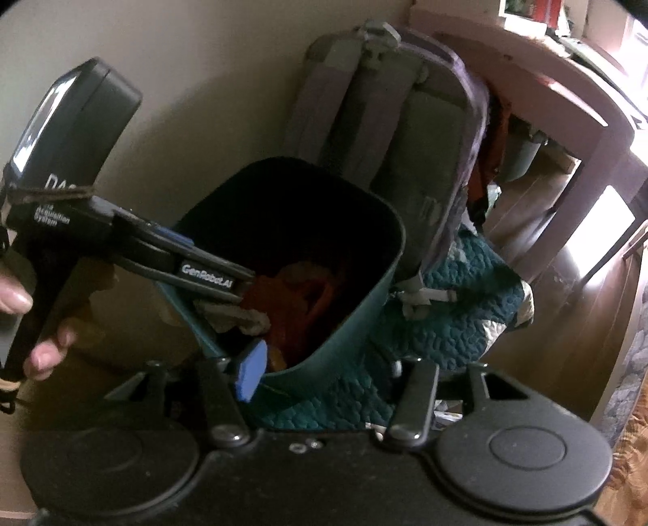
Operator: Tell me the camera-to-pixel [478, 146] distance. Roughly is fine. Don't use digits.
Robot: Thirty-four centimetres.
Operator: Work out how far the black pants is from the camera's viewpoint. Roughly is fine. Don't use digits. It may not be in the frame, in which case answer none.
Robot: none
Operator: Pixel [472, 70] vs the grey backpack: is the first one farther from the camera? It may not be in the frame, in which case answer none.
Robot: Yes.
